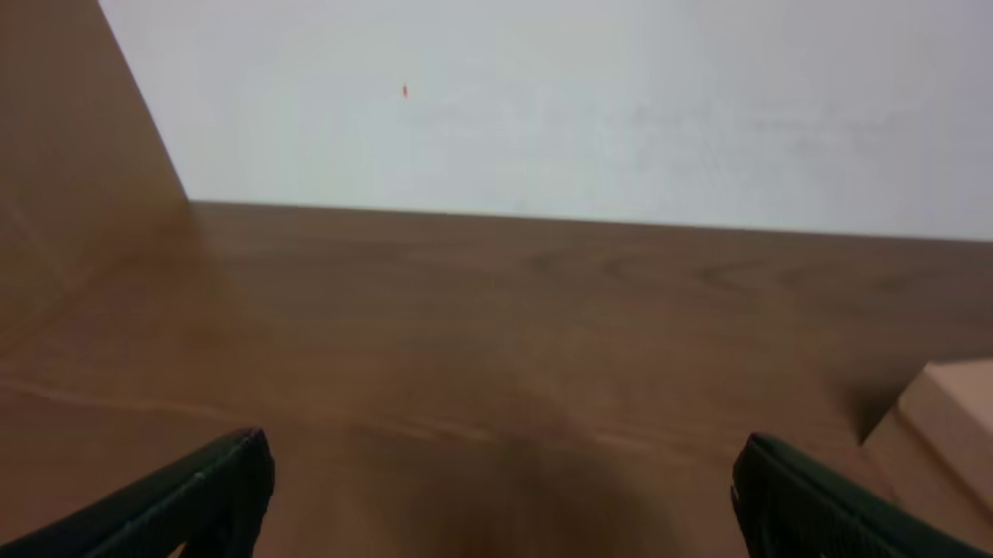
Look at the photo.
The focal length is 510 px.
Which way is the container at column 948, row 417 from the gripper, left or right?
Right, I think.

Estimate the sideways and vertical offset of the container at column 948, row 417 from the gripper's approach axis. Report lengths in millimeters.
It's 299 millimeters right and 157 millimeters down.

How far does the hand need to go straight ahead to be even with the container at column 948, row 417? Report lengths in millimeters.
About 188 millimeters along the axis.

